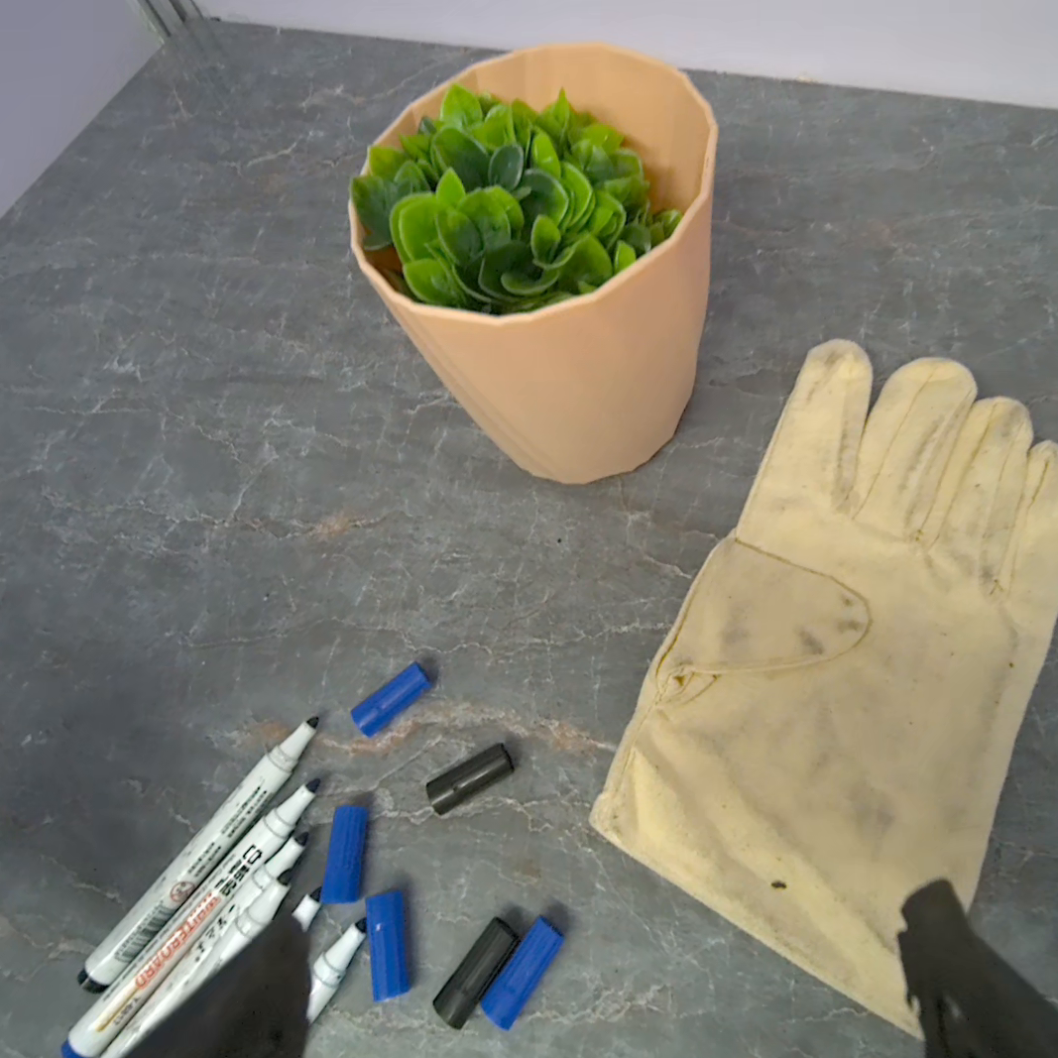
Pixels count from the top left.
What is the longest dimension of the cream fabric glove? I need it in centimetres. Roughly is fine. About 24 cm, I think.
Work out whether the blue pen cap at (505,998) or the white pen at (187,870) is the more distant one. I think the white pen.
Find the depth of the cream fabric glove. I need it in centimetres. Roughly is fine. Roughly 26 cm.
